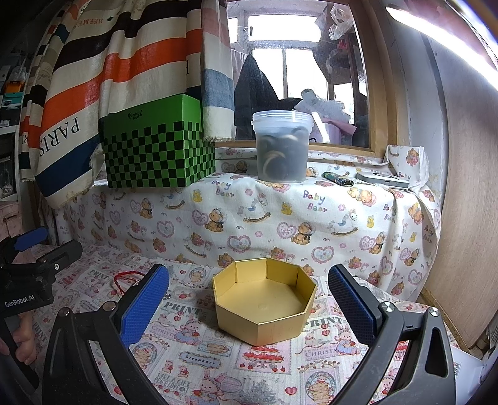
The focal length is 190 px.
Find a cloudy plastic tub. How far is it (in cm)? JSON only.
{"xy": [282, 132], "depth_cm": 24.7}
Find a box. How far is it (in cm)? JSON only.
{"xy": [263, 298], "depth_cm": 23.6}
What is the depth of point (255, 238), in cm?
28.4
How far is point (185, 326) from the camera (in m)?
0.185
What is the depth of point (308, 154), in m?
0.343
